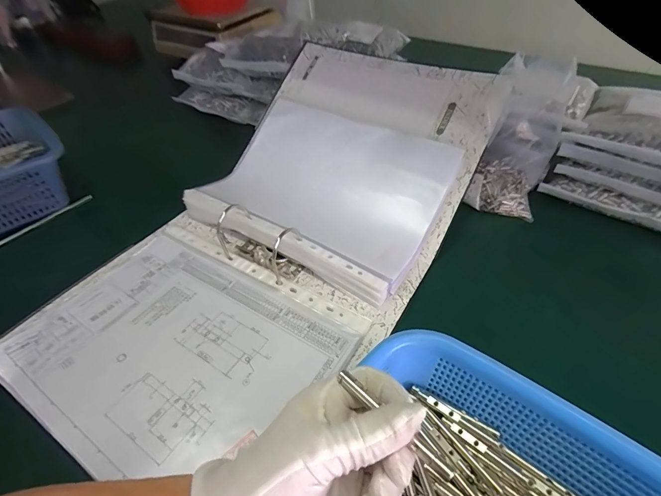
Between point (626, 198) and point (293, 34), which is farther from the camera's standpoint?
point (293, 34)

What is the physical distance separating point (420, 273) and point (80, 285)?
40.0 cm

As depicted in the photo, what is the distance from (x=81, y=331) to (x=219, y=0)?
890 millimetres

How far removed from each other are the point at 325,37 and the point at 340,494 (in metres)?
0.686

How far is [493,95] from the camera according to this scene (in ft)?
1.509

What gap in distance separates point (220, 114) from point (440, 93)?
41.4 centimetres

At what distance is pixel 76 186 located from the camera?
0.498 metres

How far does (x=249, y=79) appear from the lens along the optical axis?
26.32 inches

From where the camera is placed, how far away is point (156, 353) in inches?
13.64

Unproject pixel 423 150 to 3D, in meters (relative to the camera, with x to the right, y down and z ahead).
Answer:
(0.126, -0.132, 0.473)

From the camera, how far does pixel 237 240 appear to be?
46.5cm

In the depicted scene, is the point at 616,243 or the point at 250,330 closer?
the point at 250,330

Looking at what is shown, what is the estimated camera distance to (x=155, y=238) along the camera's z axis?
459 mm

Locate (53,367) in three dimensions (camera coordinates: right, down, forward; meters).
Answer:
(-0.265, 0.114, 0.336)

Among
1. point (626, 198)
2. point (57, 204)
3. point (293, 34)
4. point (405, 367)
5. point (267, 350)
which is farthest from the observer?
point (293, 34)

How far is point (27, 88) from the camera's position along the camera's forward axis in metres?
0.790

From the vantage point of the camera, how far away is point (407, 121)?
1.649 ft

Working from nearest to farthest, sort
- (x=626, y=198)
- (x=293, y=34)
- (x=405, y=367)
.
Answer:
1. (x=405, y=367)
2. (x=626, y=198)
3. (x=293, y=34)

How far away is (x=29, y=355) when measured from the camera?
0.338 meters

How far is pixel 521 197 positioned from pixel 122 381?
0.509 m

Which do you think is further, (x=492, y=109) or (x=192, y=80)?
(x=192, y=80)

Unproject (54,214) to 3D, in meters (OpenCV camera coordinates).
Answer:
(-0.394, -0.047, 0.501)

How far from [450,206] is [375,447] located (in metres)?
0.340
